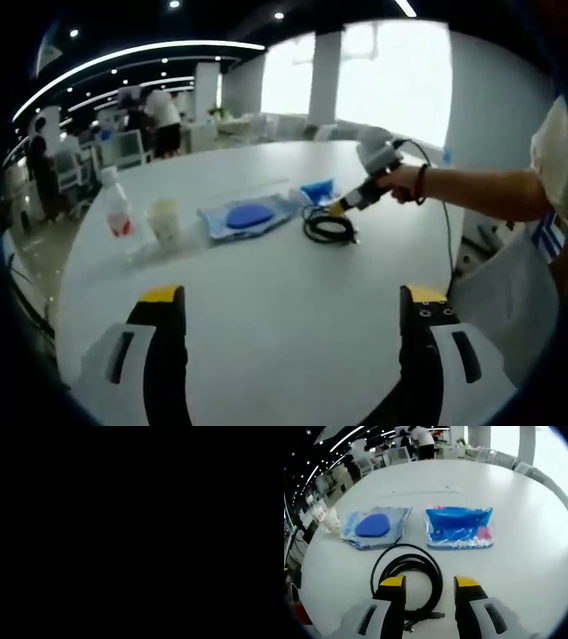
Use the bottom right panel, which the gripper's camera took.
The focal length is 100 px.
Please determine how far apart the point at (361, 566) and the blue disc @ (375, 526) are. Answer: Straight line: 101 mm.
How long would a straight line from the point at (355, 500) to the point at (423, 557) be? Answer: Around 444 mm.
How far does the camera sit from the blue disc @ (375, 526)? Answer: Roughly 225 mm from the viewpoint.
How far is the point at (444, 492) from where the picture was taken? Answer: Roughly 297 mm from the viewpoint.
